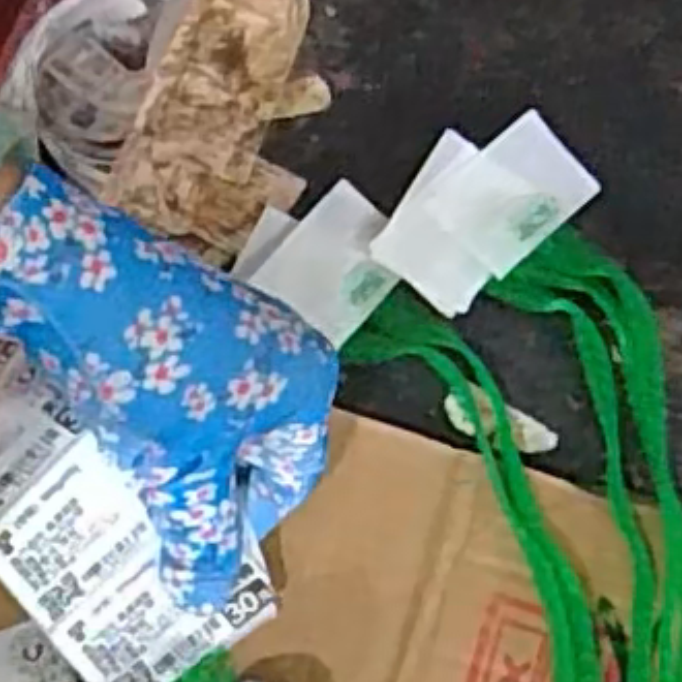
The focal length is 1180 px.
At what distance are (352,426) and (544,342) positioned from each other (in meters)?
0.077

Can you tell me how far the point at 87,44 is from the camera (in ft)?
2.867

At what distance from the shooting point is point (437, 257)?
43.3cm

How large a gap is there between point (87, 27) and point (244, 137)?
46.4cm

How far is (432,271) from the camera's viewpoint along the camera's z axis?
43.1 centimetres

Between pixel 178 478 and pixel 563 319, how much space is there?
155 millimetres

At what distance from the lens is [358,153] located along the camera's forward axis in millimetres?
446

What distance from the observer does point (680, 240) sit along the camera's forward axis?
440 millimetres

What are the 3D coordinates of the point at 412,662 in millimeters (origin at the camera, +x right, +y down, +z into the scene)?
(23, 103, 383)

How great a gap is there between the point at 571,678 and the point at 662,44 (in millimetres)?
253

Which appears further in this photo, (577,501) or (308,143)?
(308,143)

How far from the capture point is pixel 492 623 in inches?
15.22

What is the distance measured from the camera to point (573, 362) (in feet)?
1.375

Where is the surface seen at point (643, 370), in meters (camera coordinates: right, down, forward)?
(0.108, 0.011, 0.414)

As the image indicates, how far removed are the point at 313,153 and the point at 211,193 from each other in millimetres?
41

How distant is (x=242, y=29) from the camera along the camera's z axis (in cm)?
46.9

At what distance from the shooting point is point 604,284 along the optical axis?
1.384 feet

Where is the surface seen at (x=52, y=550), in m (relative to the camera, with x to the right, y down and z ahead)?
(-0.082, 0.060, 0.349)

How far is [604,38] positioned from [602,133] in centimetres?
4.5
